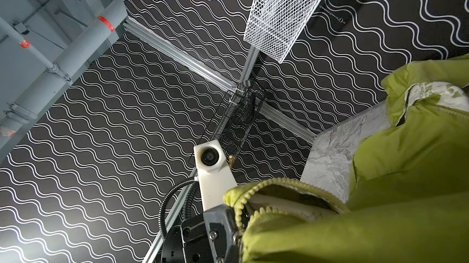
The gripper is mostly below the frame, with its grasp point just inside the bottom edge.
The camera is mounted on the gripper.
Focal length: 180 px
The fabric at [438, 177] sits 13.6 inches from the gripper's fingertips.
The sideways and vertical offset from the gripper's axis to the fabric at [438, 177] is 11.7 inches to the right and 2.7 inches down.
